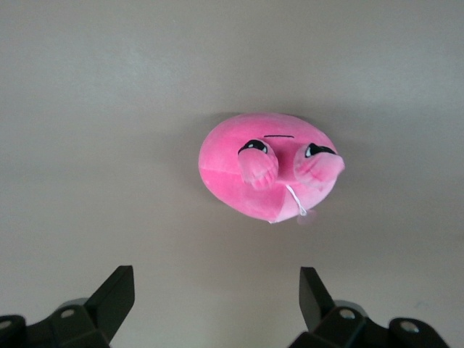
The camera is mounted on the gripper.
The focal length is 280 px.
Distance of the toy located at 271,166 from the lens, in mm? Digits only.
267
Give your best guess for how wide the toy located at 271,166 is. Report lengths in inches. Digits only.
6.4
